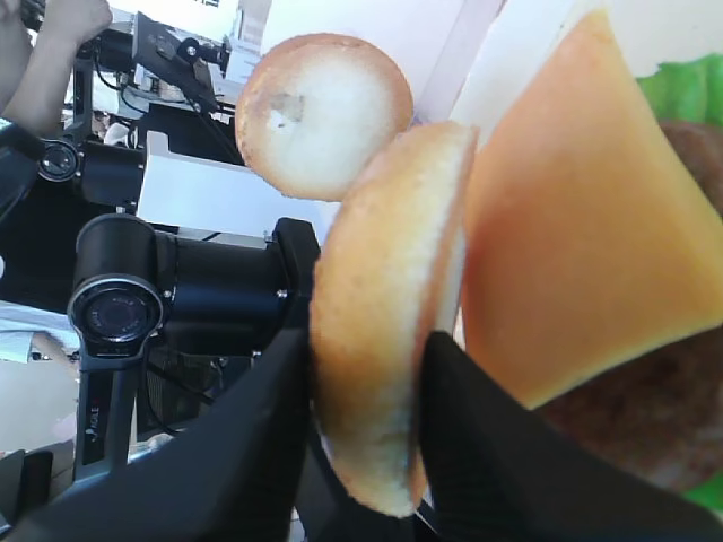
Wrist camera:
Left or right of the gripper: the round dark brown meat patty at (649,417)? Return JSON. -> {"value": "right"}
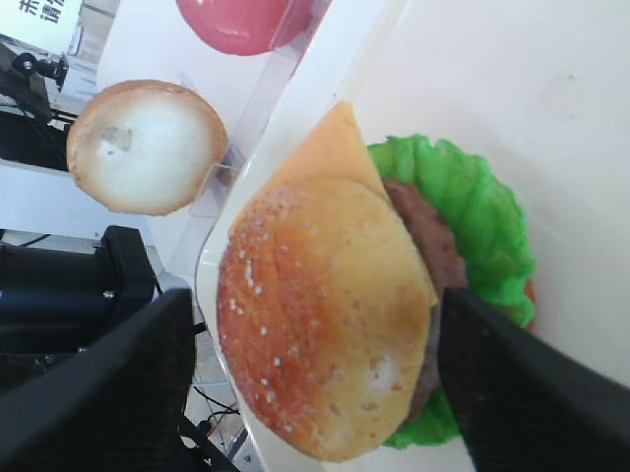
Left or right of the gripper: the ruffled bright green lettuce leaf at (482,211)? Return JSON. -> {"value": "right"}
